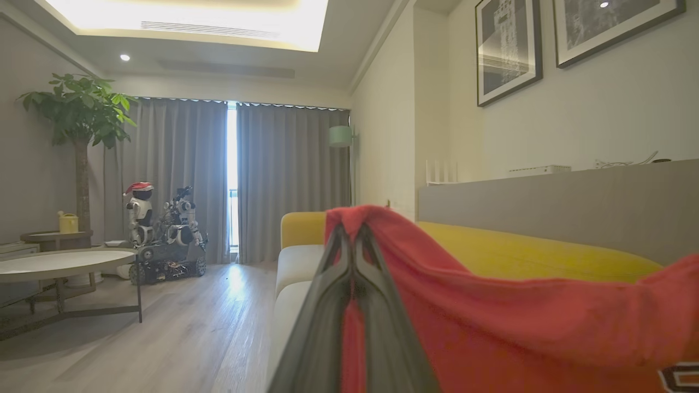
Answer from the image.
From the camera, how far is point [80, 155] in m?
2.41

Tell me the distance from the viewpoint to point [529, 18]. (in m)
1.21

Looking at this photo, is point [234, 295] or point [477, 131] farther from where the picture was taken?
point [234, 295]

